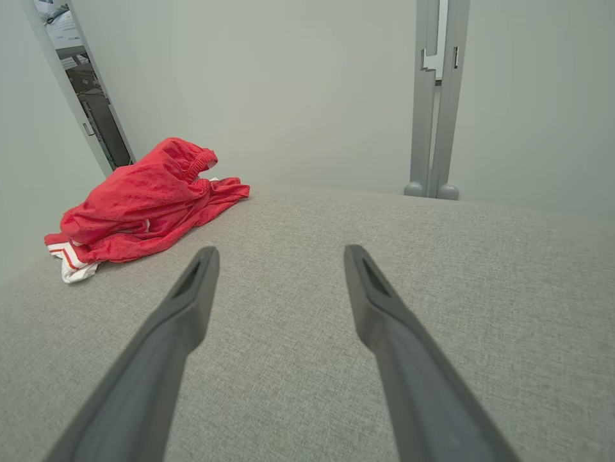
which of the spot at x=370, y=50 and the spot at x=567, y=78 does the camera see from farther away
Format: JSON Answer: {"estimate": "spot at x=370, y=50"}
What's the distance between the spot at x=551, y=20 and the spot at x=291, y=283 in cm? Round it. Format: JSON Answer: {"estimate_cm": 56}
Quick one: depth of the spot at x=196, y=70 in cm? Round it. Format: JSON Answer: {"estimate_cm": 80}
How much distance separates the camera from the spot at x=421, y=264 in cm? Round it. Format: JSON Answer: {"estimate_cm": 30}
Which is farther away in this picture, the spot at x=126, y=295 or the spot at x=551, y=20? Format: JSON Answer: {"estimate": "spot at x=551, y=20"}
